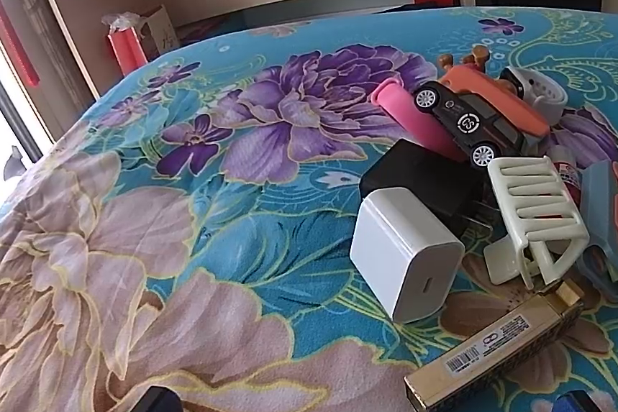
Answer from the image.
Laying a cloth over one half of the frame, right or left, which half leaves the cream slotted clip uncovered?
Left.

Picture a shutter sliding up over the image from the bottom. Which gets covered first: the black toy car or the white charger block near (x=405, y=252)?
The white charger block.

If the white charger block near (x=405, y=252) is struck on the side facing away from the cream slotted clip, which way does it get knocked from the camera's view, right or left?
Right.

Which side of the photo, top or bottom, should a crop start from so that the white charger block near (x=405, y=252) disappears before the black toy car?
Bottom.

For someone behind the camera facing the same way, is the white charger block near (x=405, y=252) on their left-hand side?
No.

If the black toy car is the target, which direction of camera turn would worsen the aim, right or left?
Left.

